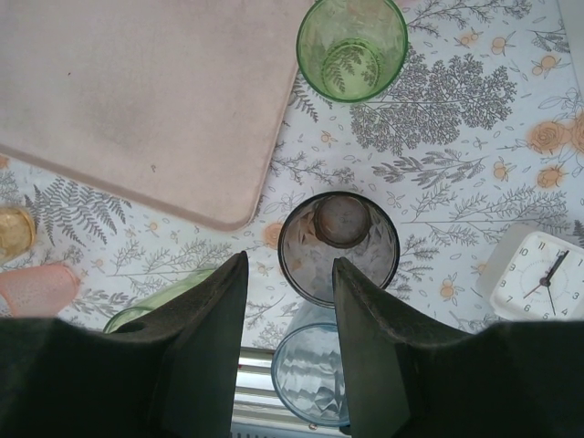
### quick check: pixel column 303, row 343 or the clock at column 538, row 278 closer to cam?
pixel column 303, row 343

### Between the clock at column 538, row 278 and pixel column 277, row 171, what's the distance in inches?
11

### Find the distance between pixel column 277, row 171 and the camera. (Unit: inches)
15

